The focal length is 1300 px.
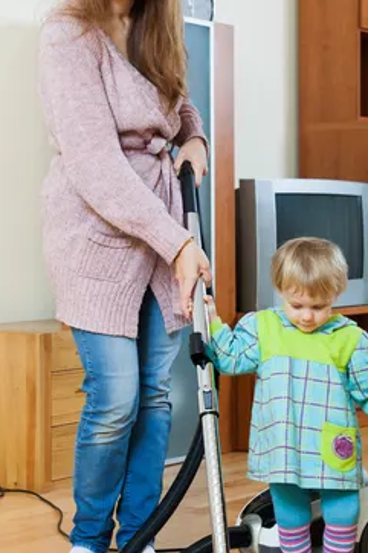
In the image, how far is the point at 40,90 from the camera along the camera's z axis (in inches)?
101

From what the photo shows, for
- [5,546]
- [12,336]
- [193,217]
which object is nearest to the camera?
[193,217]

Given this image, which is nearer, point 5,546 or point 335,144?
point 5,546

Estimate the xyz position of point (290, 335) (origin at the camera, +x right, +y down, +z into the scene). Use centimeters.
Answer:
(21, 12, 254)

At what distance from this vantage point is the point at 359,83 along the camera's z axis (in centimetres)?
529

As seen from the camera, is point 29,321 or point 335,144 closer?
point 29,321

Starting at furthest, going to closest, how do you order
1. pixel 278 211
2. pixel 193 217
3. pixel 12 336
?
pixel 278 211 > pixel 12 336 > pixel 193 217

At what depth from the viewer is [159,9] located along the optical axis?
8.49 feet

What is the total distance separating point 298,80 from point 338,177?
47cm

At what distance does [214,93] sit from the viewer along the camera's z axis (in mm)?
4448

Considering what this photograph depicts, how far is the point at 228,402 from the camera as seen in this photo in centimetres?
456

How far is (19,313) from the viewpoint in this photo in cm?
429

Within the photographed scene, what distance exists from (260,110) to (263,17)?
1.26 feet

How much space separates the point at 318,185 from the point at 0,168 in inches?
51.4

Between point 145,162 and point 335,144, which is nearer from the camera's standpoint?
point 145,162

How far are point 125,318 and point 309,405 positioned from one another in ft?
1.29

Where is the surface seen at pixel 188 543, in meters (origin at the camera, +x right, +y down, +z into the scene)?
(0.01, 0.64, 3.08)

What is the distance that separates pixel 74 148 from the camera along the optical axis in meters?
2.45

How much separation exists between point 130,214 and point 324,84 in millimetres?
3145

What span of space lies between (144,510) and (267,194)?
2173 millimetres

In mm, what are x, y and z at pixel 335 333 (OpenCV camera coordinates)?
(297, 113, 2545)

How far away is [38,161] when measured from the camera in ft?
14.2
